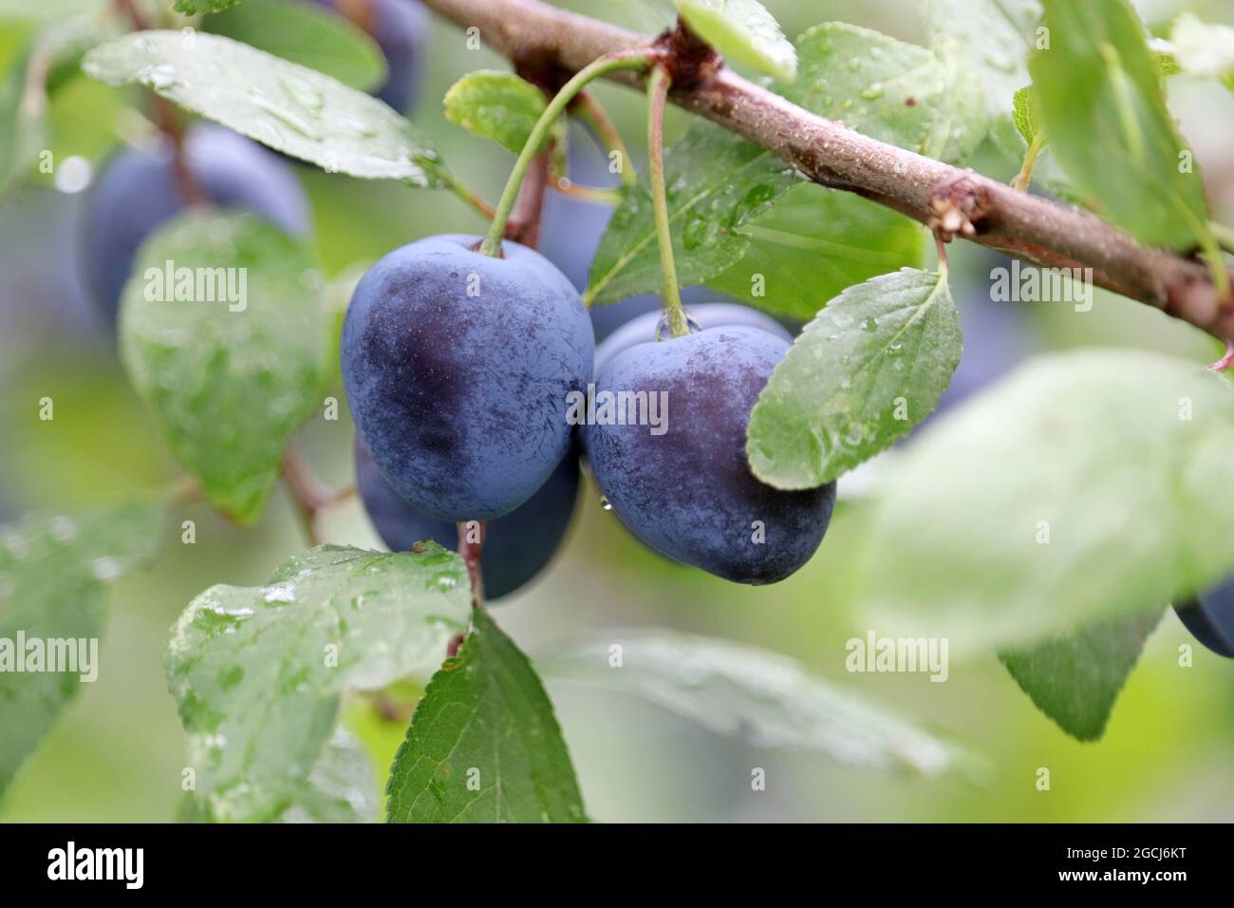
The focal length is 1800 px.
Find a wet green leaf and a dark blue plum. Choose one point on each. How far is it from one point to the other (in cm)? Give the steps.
Wet green leaf: at (271, 103), depth ≈ 22.5 cm
Dark blue plum: at (465, 372), depth ≈ 20.8 cm
Offset across the image ≈ 4.3 cm
Depth offset = 22.5 - 20.8 = 1.7 cm
Distance = sqrt(offset across the image^2 + depth offset^2) = sqrt(4.3^2 + 1.7^2) = 4.6 cm
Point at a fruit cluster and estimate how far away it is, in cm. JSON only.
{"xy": [516, 432], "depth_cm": 21.2}
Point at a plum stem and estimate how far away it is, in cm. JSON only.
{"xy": [662, 198], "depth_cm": 21.8}
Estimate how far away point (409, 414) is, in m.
0.211
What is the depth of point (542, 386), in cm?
21.2
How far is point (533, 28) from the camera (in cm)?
25.5
